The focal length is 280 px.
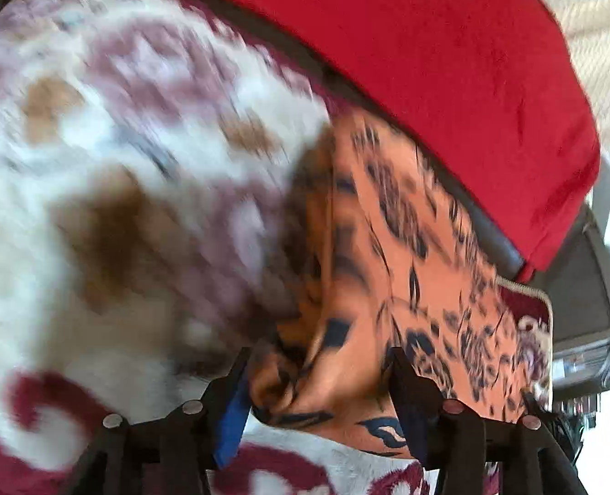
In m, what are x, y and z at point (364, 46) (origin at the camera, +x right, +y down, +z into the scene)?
(0.085, -0.314, 0.345)

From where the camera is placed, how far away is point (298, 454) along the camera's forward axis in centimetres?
13.1

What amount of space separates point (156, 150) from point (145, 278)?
0.245ft

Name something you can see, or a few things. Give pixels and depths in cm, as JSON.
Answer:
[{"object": "red cloth", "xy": [458, 81], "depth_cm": 38.4}]

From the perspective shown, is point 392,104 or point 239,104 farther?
point 392,104

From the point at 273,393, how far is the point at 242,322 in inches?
2.42

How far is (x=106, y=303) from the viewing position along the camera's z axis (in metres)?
0.103

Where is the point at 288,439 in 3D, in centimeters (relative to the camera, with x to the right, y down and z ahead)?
(-1.1, 10.8, 13.2)

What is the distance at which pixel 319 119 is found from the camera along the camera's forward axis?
266 mm

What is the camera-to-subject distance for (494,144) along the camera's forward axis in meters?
0.451

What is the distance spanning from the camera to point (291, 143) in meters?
0.224

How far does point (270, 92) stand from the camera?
228 millimetres

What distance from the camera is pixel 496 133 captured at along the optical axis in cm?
43.9

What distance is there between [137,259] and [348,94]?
390 millimetres

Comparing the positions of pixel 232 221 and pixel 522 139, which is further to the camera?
pixel 522 139

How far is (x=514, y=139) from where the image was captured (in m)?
0.448

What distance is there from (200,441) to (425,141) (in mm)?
511

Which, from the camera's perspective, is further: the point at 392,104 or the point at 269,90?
the point at 392,104
